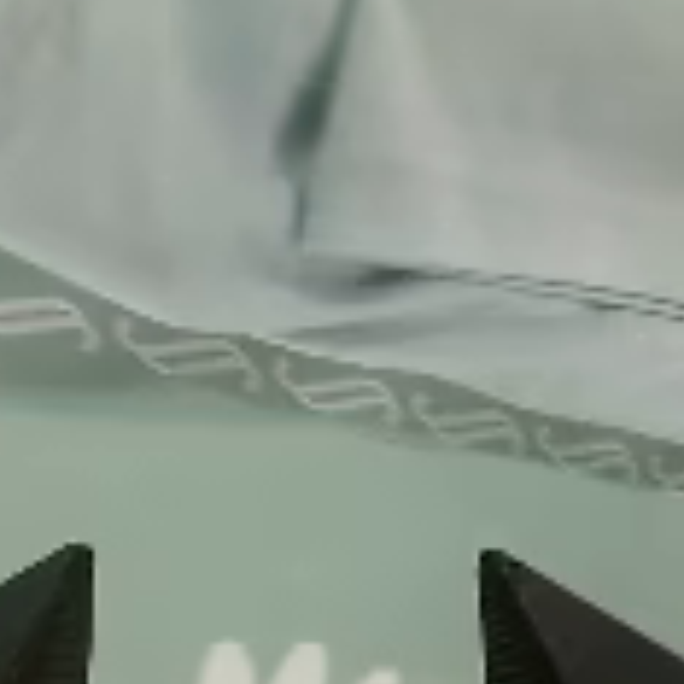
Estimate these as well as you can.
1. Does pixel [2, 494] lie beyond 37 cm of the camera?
No.
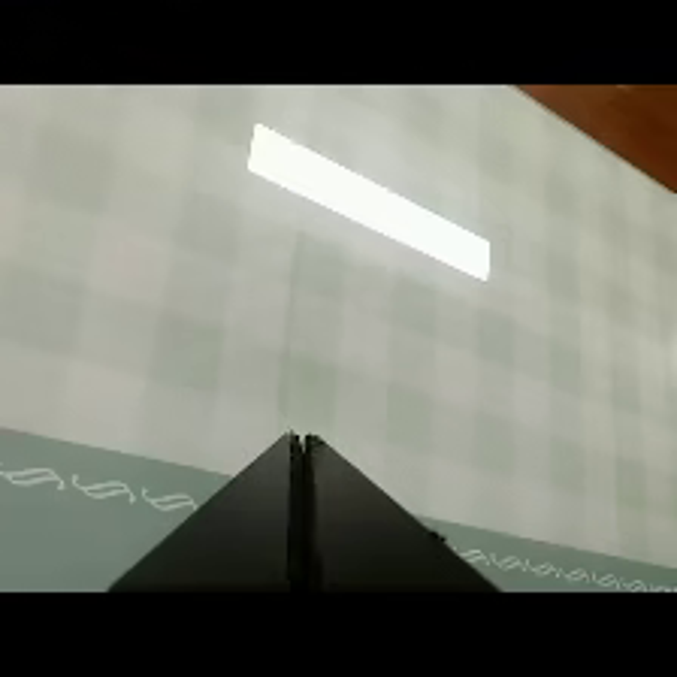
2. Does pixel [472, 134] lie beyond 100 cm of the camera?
No.
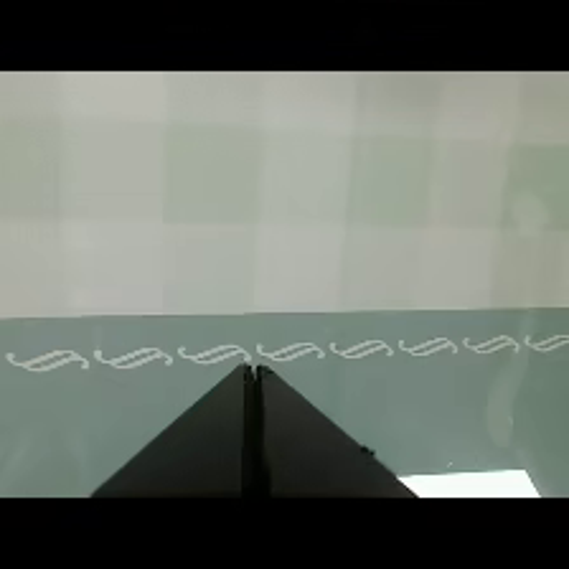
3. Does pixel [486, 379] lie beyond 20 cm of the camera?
Yes.
